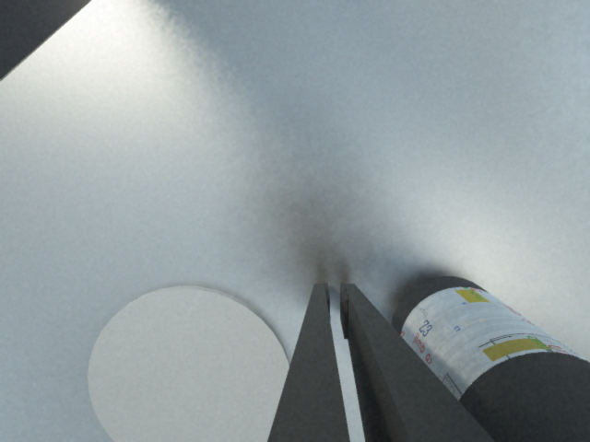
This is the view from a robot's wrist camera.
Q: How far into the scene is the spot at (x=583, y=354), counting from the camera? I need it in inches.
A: 6.7 inches
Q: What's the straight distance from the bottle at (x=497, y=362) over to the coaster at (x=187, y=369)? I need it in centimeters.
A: 13.0 centimeters
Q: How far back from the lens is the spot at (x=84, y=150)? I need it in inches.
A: 6.2 inches
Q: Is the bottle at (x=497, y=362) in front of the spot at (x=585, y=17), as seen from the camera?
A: yes
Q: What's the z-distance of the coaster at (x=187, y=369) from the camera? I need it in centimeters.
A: 17.0 centimeters
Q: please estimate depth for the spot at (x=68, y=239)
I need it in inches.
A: 6.5 inches
